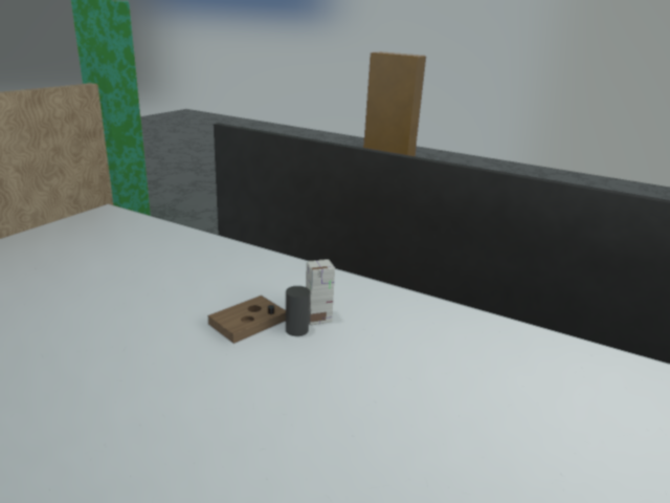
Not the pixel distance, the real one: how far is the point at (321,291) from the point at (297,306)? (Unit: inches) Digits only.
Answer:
1.7
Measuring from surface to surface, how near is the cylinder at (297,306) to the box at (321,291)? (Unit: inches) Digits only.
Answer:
0.2
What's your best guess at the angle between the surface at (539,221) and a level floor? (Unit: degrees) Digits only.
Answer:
90
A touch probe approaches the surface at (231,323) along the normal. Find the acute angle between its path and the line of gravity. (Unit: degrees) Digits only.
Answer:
0
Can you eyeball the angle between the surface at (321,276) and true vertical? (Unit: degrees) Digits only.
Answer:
0
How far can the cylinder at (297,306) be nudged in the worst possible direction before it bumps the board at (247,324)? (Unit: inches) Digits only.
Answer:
0.4
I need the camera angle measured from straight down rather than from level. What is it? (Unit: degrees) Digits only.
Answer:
66
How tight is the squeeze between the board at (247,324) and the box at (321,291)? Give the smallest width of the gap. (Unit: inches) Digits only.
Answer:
1.0
